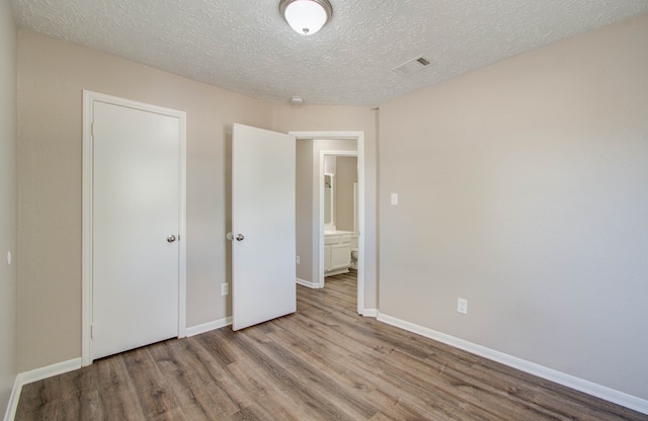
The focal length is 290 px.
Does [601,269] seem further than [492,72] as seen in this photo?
No

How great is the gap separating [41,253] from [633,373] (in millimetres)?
3886

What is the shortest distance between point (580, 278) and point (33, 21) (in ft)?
12.8

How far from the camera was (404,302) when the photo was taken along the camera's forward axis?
2881 mm

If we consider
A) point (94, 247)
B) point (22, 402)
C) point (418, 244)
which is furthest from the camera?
point (418, 244)

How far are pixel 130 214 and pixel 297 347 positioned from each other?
1760 mm

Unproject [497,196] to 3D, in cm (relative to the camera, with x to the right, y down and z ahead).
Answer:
(137, -11, 228)

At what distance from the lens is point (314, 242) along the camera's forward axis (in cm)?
427

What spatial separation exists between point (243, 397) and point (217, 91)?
261 centimetres

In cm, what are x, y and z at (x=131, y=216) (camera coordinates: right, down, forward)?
(-156, 4, 233)

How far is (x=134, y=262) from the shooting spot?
7.72ft

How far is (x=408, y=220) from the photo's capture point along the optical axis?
285cm

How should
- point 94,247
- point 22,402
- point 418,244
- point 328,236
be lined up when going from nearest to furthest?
point 22,402
point 94,247
point 418,244
point 328,236

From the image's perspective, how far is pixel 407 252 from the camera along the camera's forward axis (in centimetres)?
286

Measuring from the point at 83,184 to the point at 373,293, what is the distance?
9.09ft

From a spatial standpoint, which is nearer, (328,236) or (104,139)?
(104,139)

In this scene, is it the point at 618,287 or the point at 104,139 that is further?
the point at 104,139

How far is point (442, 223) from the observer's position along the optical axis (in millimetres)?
2596

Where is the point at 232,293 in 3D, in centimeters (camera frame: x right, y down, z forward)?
(-91, 83, 285)

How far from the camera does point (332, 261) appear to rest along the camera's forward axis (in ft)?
16.1

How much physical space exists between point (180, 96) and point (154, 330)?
2.06m

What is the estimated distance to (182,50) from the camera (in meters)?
2.14

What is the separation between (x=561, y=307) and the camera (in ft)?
6.52
